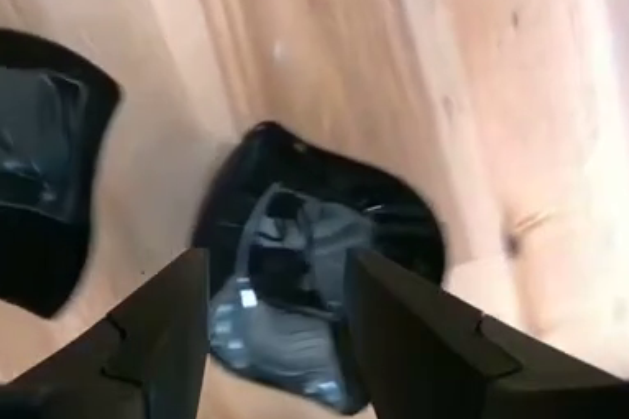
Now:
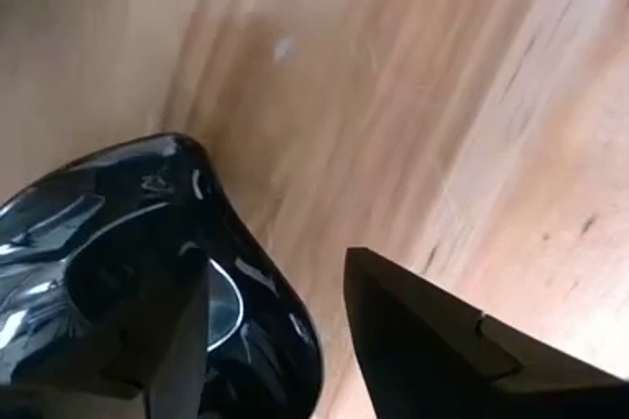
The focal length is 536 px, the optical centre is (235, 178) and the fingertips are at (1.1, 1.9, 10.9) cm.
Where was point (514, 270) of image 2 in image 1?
[498, 77]
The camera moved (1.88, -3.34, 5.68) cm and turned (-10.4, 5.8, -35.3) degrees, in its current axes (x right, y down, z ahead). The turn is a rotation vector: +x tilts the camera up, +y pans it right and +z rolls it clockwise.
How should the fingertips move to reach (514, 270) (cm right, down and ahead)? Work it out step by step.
Match in image 1: (498, 77)
Lens distortion: small
Without the rotation = (498, 77) rotated by (10.4, -5.8, 35.3) degrees = (479, 140)
Shift in y = 140 - 270 = -130 px
Pixels from centre = 140 - 178 = -38 px
Depth = (focal length * move down - pixels from centre * move ahead) / shift = (536 * (-3.34) - (-38) * 5.68) / (-130) = (-1790.24 - (-215.84)) / (-130) = -1574.4 / (-130) = 12.1 cm
Right of the camera = (x - centre x) * depth / focal length = (514 - 235) * 12.1 / 536 = 6.3 cm
Down from the camera = (y - centre y) * depth / focal length = (270 - 178) * 12.1 / 536 = 2.1 cm
From the fingertips = (right, down, depth) - fingertips = (6.3, 2.1, 12.1) - (1.1, 1.9, 10.9) = (5.2, 0.2, 1.2) cm
Would closing now pinch that exact spot? no
